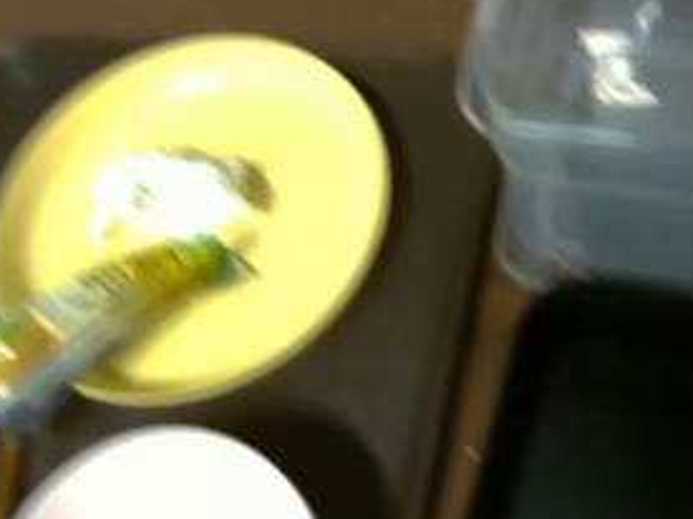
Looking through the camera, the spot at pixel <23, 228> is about 0.392 m away.
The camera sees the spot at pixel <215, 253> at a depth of 0.360 m.
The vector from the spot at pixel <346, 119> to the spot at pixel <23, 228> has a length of 0.159 m.
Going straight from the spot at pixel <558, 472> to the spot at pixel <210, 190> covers 0.190 m.
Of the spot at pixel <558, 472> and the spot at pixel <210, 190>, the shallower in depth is the spot at pixel <558, 472>.
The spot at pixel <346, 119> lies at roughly 0.375 m from the camera.
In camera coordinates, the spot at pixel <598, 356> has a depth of 0.309 m.
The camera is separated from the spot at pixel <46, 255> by 0.388 m.
